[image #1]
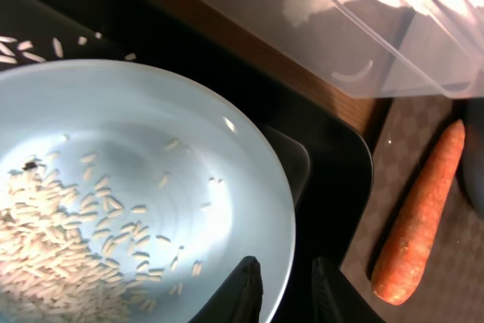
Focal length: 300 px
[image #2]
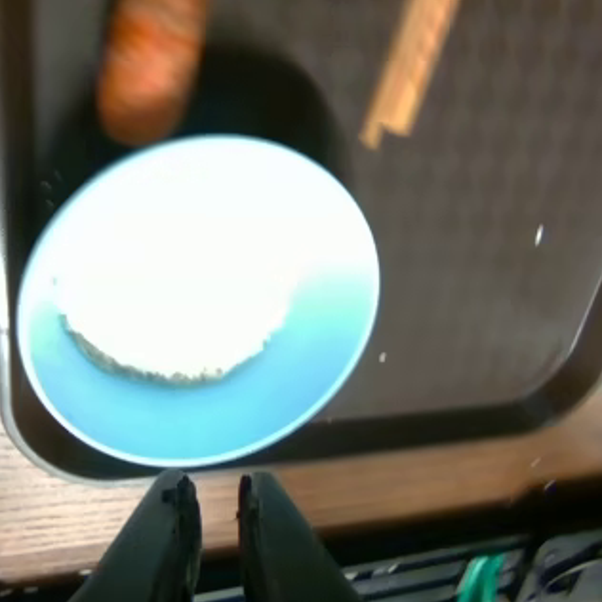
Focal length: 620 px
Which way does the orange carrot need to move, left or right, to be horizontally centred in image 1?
left
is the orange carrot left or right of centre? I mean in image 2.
left
